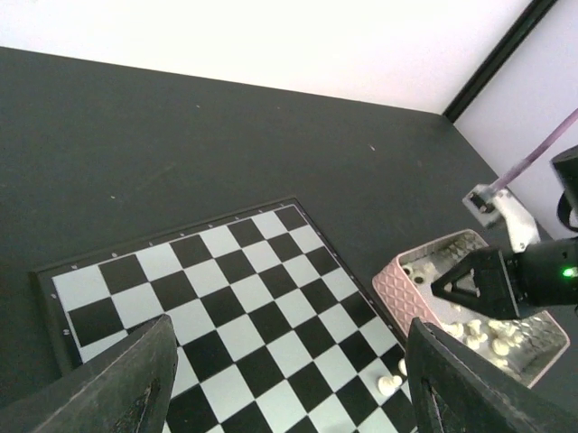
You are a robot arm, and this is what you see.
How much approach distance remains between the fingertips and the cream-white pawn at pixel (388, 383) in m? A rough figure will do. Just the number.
0.15

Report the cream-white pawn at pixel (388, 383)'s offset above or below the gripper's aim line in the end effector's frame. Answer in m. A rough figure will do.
0.20 down

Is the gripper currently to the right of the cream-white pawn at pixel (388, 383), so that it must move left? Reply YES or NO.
NO

